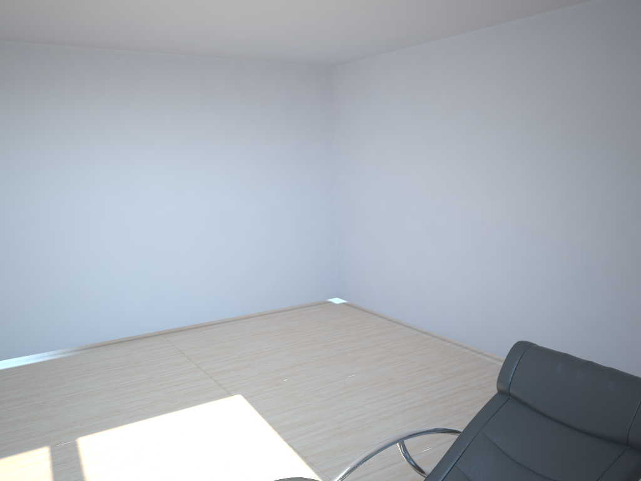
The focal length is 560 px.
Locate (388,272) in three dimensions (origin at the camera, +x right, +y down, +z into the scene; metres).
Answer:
(0.77, 0.36, 6.28)

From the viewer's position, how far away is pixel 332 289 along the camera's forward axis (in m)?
7.16

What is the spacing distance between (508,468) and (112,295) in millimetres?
4450

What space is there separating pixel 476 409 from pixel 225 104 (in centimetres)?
403

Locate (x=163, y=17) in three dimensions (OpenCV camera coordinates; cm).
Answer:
(-119, -169, 421)

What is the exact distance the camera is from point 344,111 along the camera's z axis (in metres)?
6.67

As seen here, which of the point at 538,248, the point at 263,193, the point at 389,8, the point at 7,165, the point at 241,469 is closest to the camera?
the point at 241,469

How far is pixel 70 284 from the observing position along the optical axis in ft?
17.9

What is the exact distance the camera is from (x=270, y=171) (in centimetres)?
649

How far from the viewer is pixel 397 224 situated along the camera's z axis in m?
6.06

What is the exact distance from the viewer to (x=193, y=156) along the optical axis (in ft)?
19.6

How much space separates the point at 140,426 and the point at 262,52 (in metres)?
3.77

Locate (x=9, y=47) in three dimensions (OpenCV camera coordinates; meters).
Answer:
(-2.77, -1.71, 4.94)

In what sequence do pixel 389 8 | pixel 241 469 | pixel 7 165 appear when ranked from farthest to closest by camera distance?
pixel 7 165, pixel 389 8, pixel 241 469

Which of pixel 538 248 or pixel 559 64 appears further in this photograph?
pixel 538 248

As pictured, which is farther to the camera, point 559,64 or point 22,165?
point 22,165

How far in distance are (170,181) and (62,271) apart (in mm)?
1387

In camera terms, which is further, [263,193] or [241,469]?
[263,193]

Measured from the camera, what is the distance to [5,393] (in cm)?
456

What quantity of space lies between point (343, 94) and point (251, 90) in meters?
1.13

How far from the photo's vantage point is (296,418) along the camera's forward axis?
13.2ft

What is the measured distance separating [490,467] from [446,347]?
3.09 metres

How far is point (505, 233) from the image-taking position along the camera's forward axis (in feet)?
15.9
